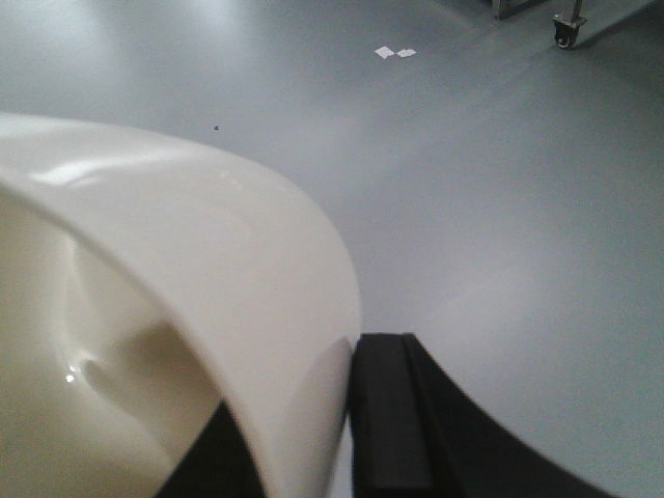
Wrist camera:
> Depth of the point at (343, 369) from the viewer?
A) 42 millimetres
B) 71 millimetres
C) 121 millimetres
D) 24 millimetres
C)
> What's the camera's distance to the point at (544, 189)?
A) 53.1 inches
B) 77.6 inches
A)
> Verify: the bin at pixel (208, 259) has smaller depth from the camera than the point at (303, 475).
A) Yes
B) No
B)
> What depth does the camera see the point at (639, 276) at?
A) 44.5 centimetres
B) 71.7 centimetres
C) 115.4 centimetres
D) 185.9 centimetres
C)
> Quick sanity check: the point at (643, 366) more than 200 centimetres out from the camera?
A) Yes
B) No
B)
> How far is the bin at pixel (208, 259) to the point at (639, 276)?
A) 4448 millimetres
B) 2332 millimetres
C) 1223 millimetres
C)
